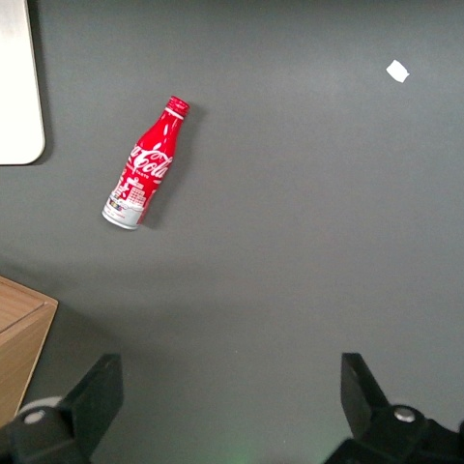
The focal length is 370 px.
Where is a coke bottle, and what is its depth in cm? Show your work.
Pixel: (151, 159)
Edge pixels: (118, 224), (180, 99)
Size in pixels = √((180 - 118)² + (224 - 99)²) = 140 px
Actual size ≈ 18.6 cm
Depth = focal length × actual size / size in pixels = 370 × 18.6 / 140 = 49.2 cm
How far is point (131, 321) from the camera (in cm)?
58.2
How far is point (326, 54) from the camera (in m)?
0.504
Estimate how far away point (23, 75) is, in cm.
50.9
